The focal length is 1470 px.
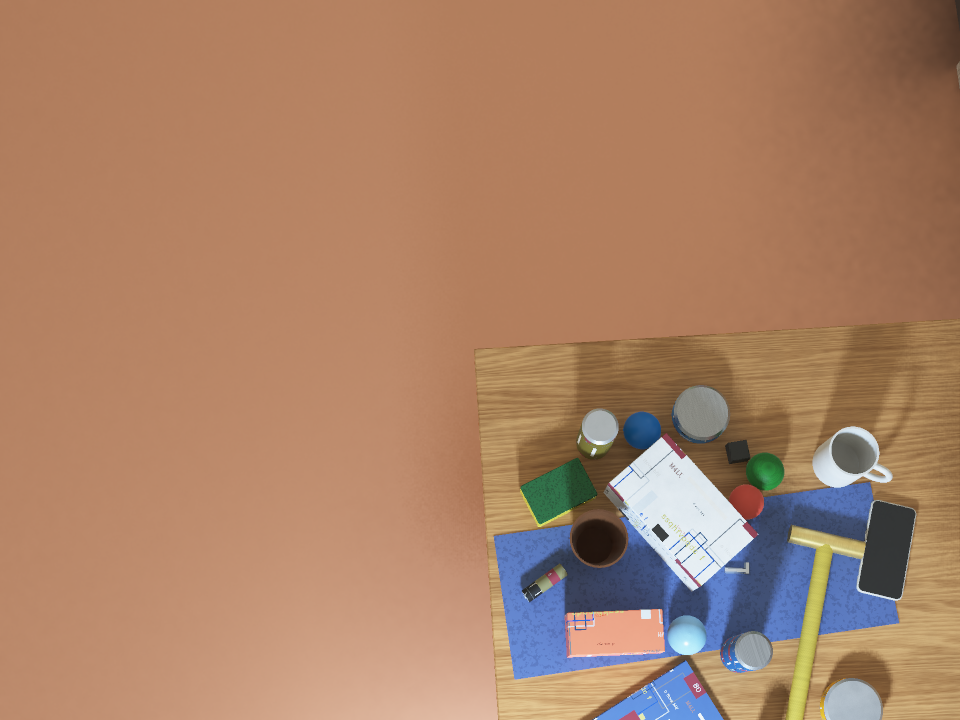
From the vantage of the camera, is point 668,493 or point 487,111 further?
point 487,111

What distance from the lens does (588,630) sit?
6.864ft

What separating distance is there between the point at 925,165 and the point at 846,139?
181mm

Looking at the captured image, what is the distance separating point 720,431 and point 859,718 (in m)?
0.46

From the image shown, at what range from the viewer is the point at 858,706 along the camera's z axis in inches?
82.81

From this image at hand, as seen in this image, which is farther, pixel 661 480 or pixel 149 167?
pixel 149 167

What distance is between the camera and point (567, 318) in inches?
124.03

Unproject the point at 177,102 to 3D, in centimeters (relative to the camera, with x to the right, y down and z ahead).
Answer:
(-67.4, -57.3, 326.7)

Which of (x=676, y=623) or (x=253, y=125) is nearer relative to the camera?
(x=676, y=623)

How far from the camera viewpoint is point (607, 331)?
3.14m

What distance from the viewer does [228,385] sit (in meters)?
3.12

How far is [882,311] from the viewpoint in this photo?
10.351 feet

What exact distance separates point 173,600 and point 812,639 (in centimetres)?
141.7

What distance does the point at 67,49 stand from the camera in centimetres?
329.7

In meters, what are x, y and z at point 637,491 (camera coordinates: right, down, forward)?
(0.227, 0.190, 2.114)

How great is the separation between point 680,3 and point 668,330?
76.8cm

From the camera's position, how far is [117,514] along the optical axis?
3049 mm
